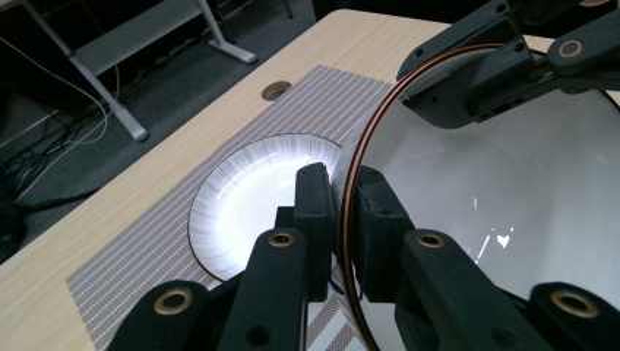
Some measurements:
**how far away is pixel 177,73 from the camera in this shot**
Approximately 2030mm.

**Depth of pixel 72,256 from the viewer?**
Approximately 378mm.

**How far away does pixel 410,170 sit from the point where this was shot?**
Approximately 141mm.

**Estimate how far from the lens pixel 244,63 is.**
Approximately 1910mm.

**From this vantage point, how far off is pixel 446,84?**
Approximately 108mm.

